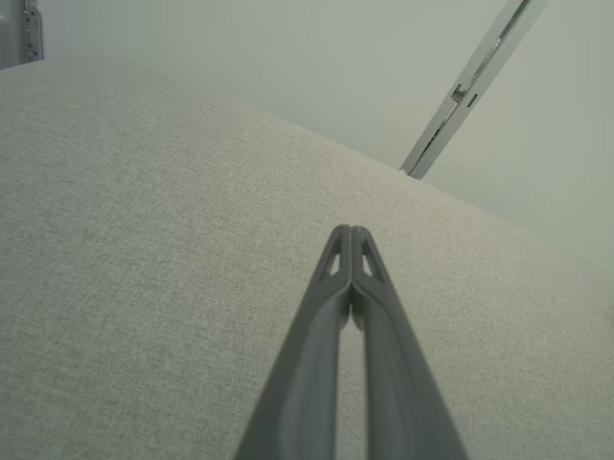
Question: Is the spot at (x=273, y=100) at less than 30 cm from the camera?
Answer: no

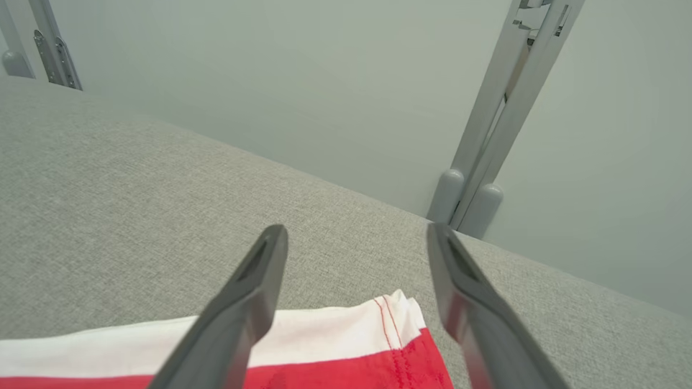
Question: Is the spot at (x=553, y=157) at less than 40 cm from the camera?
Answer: no

